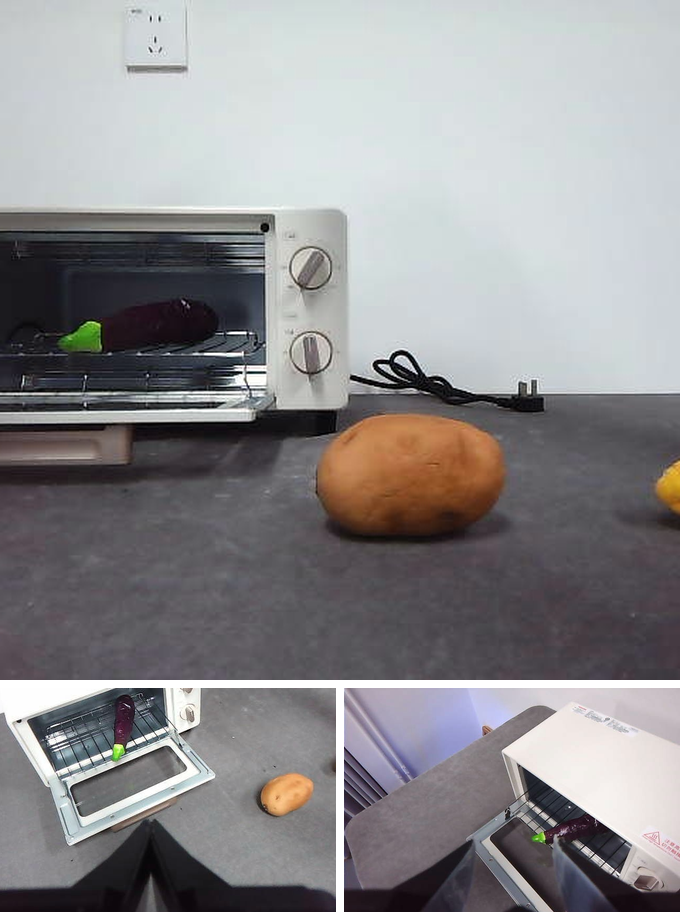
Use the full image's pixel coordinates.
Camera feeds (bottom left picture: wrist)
Is the width of the eggplant at (123,724) above 7cm? No.
If I'm looking through this camera, how far away is the eggplant at (123,724)? 57.8cm.
